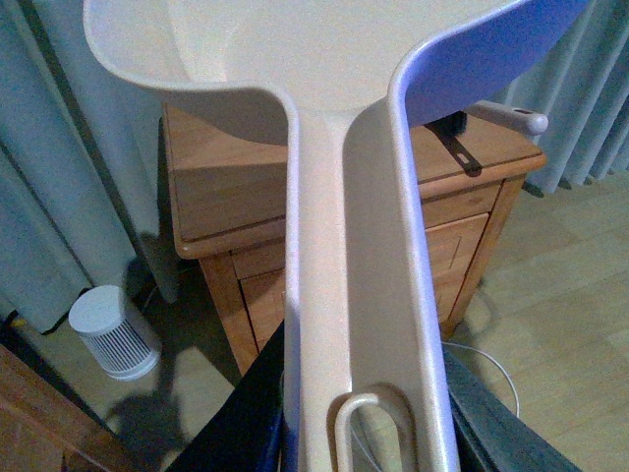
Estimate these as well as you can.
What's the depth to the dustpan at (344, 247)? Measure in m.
0.103m or so.
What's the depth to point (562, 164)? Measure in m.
1.113m or so.
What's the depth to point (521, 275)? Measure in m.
0.993m or so.
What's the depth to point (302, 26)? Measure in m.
0.195m or so.
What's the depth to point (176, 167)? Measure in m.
0.525m or so.
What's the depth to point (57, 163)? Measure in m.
0.679m or so.
